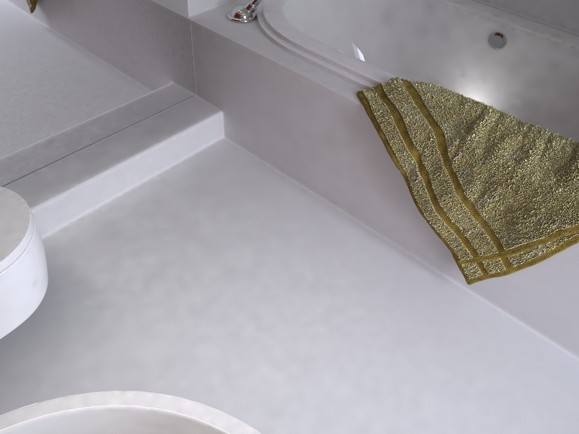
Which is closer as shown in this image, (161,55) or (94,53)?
(94,53)

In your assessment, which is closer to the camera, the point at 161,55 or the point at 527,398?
the point at 527,398

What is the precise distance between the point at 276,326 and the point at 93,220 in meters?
0.76

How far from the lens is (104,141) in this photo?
1.85 meters

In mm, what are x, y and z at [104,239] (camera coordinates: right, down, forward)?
(-619, 77, 1681)

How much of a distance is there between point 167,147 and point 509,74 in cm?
139

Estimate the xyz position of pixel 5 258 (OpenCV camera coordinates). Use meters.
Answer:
(-0.60, 0.09, 1.05)

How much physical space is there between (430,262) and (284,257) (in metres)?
0.49

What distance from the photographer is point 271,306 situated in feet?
5.02

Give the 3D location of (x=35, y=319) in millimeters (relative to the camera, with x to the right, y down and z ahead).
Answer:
(-735, 297, 1450)

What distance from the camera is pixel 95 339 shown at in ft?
4.65

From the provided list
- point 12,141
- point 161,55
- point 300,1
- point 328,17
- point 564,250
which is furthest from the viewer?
point 328,17

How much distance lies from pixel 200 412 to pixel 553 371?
1334mm

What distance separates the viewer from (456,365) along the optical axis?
4.66 feet

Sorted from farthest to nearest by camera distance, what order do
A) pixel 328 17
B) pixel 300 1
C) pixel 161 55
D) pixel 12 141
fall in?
pixel 328 17 > pixel 300 1 > pixel 161 55 > pixel 12 141

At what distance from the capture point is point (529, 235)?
1.32 meters

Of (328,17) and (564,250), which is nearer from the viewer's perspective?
(564,250)

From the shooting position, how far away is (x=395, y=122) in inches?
57.1

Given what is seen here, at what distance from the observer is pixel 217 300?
5.02 ft

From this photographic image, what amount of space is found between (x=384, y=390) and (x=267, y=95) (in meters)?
1.06

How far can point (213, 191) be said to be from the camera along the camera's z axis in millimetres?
1880

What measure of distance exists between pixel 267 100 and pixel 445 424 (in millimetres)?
1193

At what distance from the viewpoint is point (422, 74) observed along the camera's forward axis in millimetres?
2279
